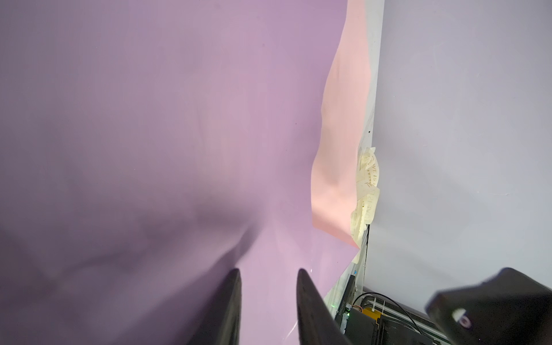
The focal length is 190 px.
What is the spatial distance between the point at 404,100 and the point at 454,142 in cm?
14.6

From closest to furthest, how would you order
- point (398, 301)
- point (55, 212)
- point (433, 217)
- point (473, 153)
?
point (55, 212), point (473, 153), point (433, 217), point (398, 301)

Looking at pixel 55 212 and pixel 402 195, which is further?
pixel 402 195

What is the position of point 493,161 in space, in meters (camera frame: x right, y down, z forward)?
(0.504, -0.018, 0.440)

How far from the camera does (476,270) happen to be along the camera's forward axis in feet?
1.724

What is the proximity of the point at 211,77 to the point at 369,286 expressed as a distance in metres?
0.874

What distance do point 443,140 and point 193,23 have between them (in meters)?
0.609

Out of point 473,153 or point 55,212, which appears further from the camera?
point 473,153

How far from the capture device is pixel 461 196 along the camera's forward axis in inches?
19.31

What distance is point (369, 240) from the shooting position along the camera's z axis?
2.200ft

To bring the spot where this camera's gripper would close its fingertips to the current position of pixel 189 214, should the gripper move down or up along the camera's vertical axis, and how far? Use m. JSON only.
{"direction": "up", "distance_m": 0.035}

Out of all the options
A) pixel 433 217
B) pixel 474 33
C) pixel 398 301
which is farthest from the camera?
pixel 398 301

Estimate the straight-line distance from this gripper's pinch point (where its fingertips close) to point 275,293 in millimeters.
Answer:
58

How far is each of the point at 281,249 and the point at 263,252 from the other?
2.3 centimetres

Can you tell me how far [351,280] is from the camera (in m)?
0.472

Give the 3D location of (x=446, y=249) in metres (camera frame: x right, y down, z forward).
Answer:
(0.494, 0.210, 0.546)

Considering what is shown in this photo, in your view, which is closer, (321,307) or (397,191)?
(321,307)

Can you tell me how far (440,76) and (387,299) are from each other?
67.6cm

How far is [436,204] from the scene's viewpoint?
526mm

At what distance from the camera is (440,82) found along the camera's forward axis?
449 millimetres

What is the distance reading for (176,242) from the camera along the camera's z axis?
0.075 metres

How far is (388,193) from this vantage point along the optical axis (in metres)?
0.585

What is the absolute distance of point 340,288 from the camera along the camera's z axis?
1.297 feet

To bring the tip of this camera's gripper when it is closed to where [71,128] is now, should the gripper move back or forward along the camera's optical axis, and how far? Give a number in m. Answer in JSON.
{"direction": "back", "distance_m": 0.047}

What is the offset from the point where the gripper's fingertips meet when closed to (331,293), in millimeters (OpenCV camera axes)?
(105, 149, 241)

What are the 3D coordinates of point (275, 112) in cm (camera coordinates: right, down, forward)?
(0.2, -2.8, 10.1)

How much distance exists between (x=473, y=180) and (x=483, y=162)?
0.043 metres
